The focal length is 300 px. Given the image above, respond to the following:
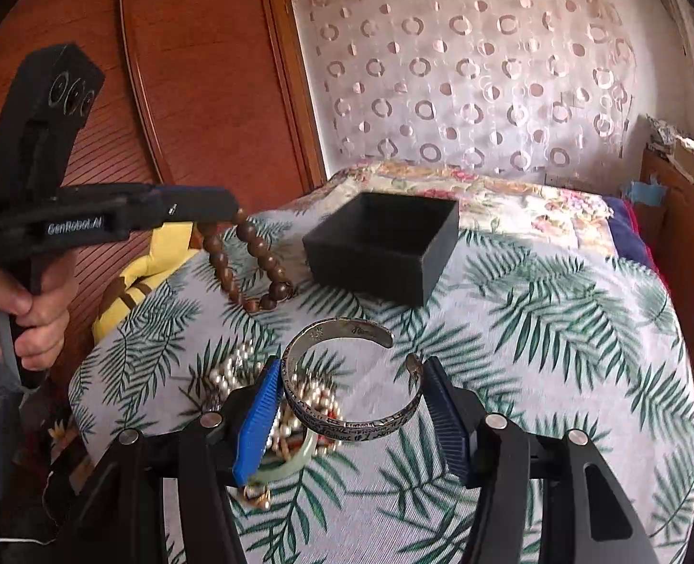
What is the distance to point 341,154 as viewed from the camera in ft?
7.46

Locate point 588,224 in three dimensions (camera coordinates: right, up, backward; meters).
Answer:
(0.911, 0.227, -0.819)

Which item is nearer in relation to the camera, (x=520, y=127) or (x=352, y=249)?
(x=352, y=249)

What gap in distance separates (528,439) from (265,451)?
180 millimetres

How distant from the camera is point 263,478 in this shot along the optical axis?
159 millimetres

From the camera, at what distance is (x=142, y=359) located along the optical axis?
0.912ft

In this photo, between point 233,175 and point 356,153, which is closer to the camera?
point 233,175

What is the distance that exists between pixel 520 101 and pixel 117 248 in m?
2.21

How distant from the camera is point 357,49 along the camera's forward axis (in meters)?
1.64

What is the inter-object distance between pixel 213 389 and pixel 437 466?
19.2cm

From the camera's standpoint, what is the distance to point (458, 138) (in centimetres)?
176.9

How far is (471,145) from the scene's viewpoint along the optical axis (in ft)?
5.76

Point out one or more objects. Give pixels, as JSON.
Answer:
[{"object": "strand", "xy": [252, 265]}, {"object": "open square black box", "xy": [383, 244]}, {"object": "pale green jade bangle", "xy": [289, 462]}, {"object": "engraved silver cuff bangle", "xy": [354, 378]}]

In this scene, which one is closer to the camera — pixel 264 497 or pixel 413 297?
pixel 264 497

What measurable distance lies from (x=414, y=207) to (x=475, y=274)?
0.11 m

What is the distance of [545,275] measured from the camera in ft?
0.87

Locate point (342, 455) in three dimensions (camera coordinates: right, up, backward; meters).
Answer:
(-0.004, -0.115, -0.171)

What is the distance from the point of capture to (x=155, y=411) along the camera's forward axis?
0.22 meters
